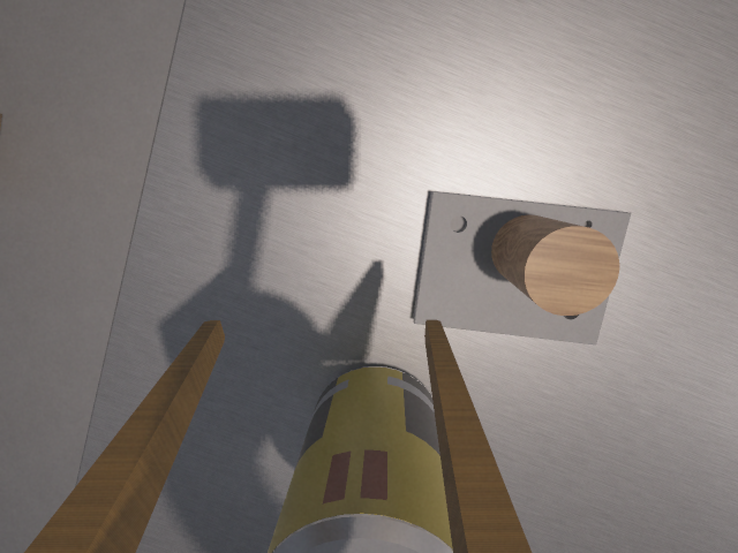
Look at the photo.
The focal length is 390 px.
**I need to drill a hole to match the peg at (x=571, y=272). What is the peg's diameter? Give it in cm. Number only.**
3.5

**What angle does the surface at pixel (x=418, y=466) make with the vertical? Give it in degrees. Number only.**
0

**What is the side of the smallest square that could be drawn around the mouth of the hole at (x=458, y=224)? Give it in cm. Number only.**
0.8

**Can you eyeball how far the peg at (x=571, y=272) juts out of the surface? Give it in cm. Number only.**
5.0

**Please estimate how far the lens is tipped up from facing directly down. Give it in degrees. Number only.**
14

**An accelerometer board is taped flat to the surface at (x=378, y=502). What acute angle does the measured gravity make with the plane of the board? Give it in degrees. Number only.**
0

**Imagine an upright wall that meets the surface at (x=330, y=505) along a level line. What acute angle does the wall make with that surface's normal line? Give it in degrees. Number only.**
90

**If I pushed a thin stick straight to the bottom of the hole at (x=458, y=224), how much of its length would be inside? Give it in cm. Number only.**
0.5

